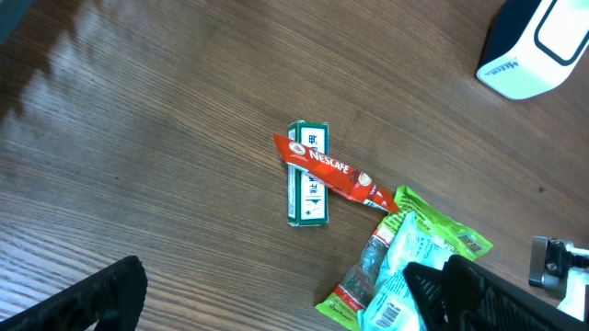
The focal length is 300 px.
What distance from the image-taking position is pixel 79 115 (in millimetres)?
241

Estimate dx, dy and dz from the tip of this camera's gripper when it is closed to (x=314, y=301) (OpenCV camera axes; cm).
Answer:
(2.0, 10.3, 20.6)

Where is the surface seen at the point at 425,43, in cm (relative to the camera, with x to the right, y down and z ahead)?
(15.8, -14.9, 36.1)

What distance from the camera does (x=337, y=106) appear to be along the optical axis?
0.318m

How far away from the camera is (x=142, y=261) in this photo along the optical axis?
252 mm

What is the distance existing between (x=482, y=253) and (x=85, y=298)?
1.289ft

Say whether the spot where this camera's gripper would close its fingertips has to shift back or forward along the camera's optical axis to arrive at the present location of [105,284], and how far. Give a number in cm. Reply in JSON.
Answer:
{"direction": "back", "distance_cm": 2.0}

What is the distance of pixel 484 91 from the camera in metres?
0.390

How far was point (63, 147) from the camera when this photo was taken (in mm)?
236

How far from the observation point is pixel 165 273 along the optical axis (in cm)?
25.7

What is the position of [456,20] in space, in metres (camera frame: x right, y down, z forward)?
(0.205, -0.187, 0.379)

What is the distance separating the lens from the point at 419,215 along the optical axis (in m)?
0.315

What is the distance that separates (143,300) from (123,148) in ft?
0.627

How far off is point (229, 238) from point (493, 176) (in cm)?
34.6

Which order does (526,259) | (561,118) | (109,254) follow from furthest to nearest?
1. (561,118)
2. (526,259)
3. (109,254)

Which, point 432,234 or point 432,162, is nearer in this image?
point 432,234

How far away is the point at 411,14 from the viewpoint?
0.356 metres

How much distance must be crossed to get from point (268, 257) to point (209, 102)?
0.157m

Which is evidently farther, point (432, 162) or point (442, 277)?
point (432, 162)

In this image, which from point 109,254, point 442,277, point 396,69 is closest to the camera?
point 442,277

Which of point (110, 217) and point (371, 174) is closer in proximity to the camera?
point (110, 217)

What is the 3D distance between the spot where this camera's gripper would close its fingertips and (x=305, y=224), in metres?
0.176

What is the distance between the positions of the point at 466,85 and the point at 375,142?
15.9 centimetres

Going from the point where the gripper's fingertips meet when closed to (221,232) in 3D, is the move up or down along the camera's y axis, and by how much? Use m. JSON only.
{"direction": "down", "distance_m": 0.027}

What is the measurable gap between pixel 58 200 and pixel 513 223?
0.511 m

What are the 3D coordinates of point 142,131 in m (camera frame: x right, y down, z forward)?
(-0.132, -0.030, 0.255)

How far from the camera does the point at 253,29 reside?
0.955 ft
